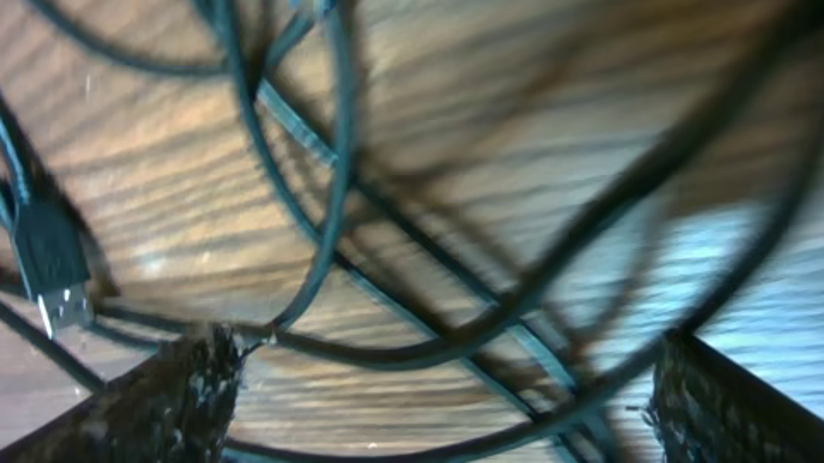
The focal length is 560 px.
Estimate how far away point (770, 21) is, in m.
0.094
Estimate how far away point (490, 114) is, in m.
0.116
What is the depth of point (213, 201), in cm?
15.2
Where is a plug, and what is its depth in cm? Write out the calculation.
Pixel: (45, 239)
Endpoints: (34, 196), (70, 324)
Span in the image = √((70 − 34)² + (324 − 196)²) = 133 px
Real span ≈ 4.2 cm
Depth = focal length × real span / span in the image = 560 × 4.2 / 133 = 17.7 cm
